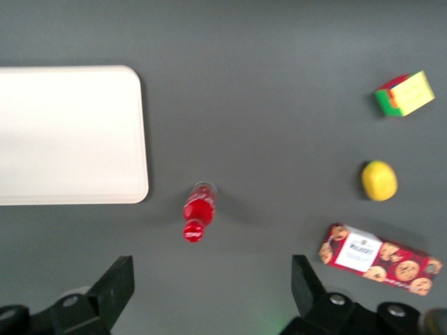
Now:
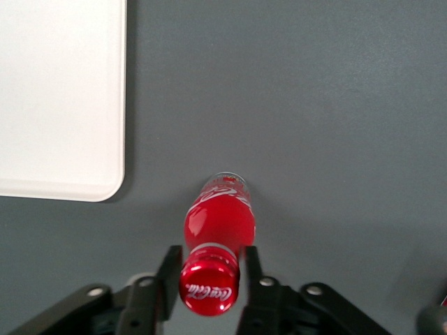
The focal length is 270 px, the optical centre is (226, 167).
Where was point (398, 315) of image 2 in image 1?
[303, 249]
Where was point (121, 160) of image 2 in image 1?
[147, 180]
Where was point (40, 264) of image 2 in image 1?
[109, 237]
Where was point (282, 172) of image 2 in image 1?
[232, 179]
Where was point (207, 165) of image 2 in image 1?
[192, 178]
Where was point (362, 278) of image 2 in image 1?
[281, 231]
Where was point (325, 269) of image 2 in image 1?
[261, 227]
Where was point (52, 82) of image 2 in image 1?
[106, 142]
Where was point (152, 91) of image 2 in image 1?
[159, 143]
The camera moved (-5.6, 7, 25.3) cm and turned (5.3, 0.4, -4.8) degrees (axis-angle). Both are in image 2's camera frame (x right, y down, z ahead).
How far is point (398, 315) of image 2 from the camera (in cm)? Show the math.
In image 1: (303, 249)
Lens distortion: small
With the camera's turn undone = (303, 249) rotated by (-5.3, -0.4, 4.8) degrees = (295, 283)
Parallax in x = 295 - 398 = -103 px
Pixels from centre = 295 - 226 = 69 px
Depth = (focal length * move right - pixels from centre * move ahead) / parallax = (270 * (-5.6) - 69 * 25.3) / (-103) = (-1512 - 1745.7) / (-103) = -3257.7 / (-103) = 31.6 cm
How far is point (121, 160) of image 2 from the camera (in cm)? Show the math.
In image 1: (147, 180)
Lens distortion: small
With the camera's turn undone = (147, 180) rotated by (-5.3, -0.4, 4.8) degrees = (142, 198)
Parallax in y = 198 - 160 = 38 px
Pixels from centre = 198 - 167 = 31 px
Depth = (focal length * move down - pixels from centre * move ahead) / parallax = (270 * 7 - 31 * 25.3) / 38 = (1890 - 784.3) / 38 = 1105.7 / 38 = 29.1 cm
